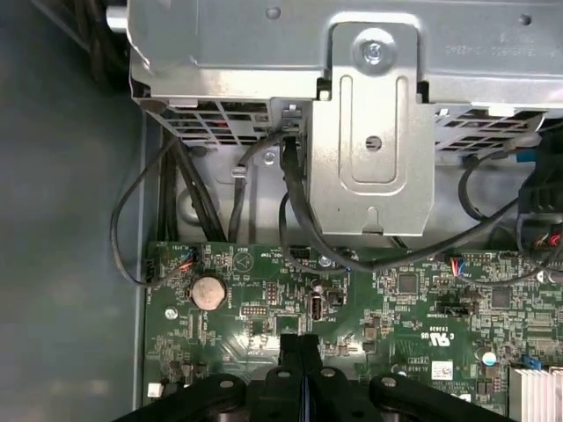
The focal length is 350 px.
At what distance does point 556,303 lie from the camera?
21.4cm

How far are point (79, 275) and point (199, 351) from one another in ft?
0.312

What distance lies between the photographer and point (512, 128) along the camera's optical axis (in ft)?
0.557

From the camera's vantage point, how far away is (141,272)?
21.0 centimetres

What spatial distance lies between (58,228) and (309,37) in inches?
4.83

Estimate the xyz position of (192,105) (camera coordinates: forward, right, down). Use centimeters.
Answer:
(14.5, -3.6, -4.5)

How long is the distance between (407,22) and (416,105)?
3.4cm

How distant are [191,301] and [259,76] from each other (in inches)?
5.55

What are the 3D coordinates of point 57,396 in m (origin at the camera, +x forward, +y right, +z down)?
(0.136, -0.087, 0.072)

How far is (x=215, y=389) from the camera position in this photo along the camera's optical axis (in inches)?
3.96

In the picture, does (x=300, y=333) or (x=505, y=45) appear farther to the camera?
(x=300, y=333)

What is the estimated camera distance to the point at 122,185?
7.35 inches

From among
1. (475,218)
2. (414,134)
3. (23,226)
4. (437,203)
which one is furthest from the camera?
(437,203)

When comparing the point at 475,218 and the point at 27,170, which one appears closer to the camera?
the point at 27,170

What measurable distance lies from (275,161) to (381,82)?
10.5cm

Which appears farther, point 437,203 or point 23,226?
point 437,203

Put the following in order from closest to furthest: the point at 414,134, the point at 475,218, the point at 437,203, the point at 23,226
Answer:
the point at 23,226 < the point at 414,134 < the point at 475,218 < the point at 437,203

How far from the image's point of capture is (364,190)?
13.5cm

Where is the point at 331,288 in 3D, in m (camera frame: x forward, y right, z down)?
(0.215, 0.032, 0.045)

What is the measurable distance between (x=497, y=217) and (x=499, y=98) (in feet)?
0.270

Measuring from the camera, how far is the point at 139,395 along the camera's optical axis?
210mm

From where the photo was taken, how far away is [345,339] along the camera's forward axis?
214 mm

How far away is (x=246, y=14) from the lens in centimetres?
13.8
